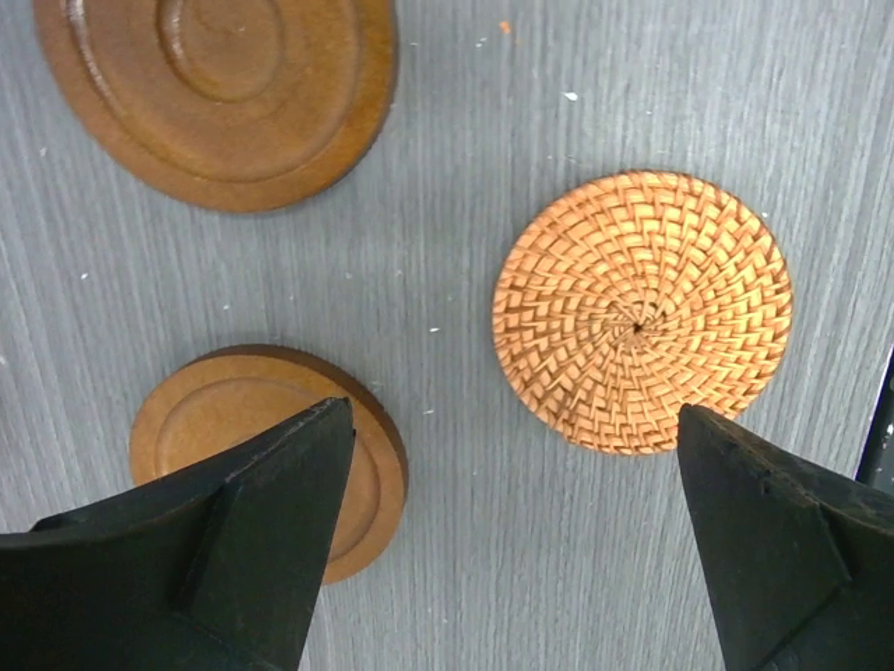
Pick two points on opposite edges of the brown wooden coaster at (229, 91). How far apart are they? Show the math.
Physical span ≈ 10.2 cm
Edge pixels: (70, 105), (389, 105)
Span in pixels = 389 - 70 = 319 px
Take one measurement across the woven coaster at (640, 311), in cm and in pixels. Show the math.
Physical span ≈ 10.6 cm
Edge pixels: (507, 379), (774, 240)
Span in pixels = √((774 - 507)² + (379 - 240)²) = 301 px
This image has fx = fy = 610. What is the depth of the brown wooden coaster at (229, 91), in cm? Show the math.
Distance = focal length × physical span / span in pixels = 610 × 10.2 / 319 = 19.5 cm
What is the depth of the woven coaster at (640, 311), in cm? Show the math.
Distance = focal length × physical span / span in pixels = 610 × 10.6 / 301 = 21.5 cm
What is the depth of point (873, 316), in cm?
22.1
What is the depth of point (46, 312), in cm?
22.8
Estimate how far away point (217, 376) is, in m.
0.223
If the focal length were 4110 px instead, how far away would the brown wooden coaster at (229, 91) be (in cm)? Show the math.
Distance = focal length × physical span / span in pixels = 4110 × 10.2 / 319 = 131.4 cm
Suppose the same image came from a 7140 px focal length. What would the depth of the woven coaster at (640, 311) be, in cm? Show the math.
Distance = focal length × physical span / span in pixels = 7140 × 10.6 / 301 = 251.4 cm
